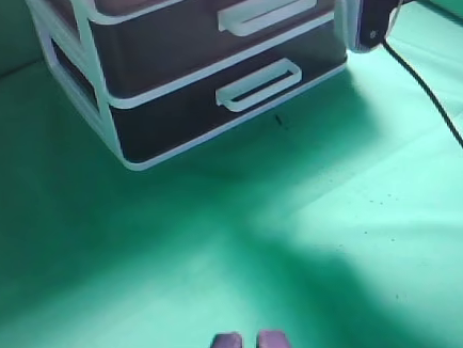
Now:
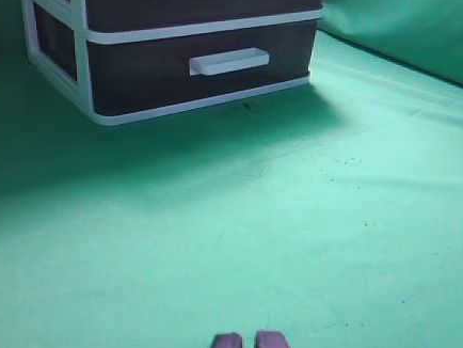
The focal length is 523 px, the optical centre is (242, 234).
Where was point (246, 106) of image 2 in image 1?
[278, 120]
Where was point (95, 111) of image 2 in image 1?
[125, 158]
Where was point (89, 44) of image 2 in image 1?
[111, 107]
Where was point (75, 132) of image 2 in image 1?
[108, 187]
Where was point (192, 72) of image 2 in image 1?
[219, 102]
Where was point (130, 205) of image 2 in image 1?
[169, 291]
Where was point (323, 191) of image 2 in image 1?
[356, 250]
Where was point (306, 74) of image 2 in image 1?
[343, 61]
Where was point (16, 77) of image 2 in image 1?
[40, 104]
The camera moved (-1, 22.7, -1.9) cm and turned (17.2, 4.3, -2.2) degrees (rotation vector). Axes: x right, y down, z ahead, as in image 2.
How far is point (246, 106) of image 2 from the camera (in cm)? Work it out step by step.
Match in image 1: (278, 120)
Lens distortion: small
Without the rotation = (278, 120) rotated by (-17.2, -4.3, 2.2) degrees = (239, 280)
Shift in y = 280 − 106 = 174 px
Pixels from centre = 280 − 234 = 46 px
Depth = (focal length × move down − pixels from centre × move ahead) ÷ shift = (523 × 22.7 − 46 × (-1.9)) ÷ 174 = (11872.1 − (-87.4)) ÷ 174 = 11959.5 ÷ 174 = 68.7 cm
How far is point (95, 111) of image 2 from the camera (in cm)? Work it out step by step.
Match in image 1: (125, 158)
Lens distortion: small
Without the rotation = (125, 158) rotated by (-17.2, -4.3, 2.2) degrees = (83, 311)
Shift in y = 311 − 111 = 200 px
Pixels from centre = 311 − 234 = 77 px
Depth = (focal length × move down − pixels from centre × move ahead) ÷ shift = (523 × 22.7 − 77 × (-1.9)) ÷ 200 = (11872.1 − (-146.3)) ÷ 200 = 12018.4 ÷ 200 = 60.1 cm
